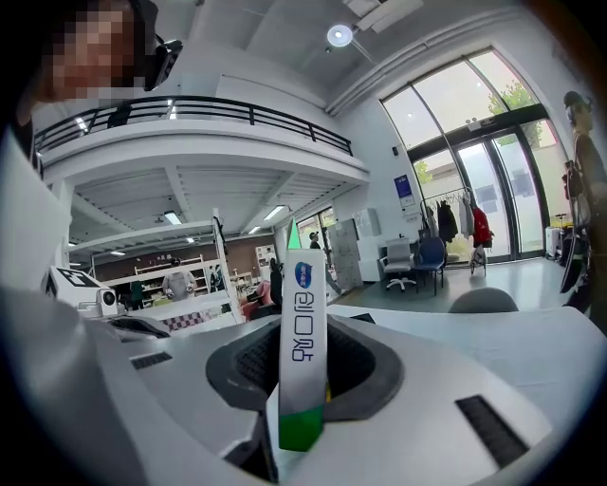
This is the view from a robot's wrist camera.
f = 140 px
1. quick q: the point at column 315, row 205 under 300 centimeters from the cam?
no
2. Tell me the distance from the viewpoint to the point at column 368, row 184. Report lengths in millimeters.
about 3309 millimeters
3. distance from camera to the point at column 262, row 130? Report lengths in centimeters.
about 162.0 centimeters
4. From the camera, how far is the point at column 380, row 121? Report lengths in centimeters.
about 261.2 centimeters
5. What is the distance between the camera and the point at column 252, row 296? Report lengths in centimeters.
about 271.7 centimeters
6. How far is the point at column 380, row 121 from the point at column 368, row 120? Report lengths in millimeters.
about 371 millimeters
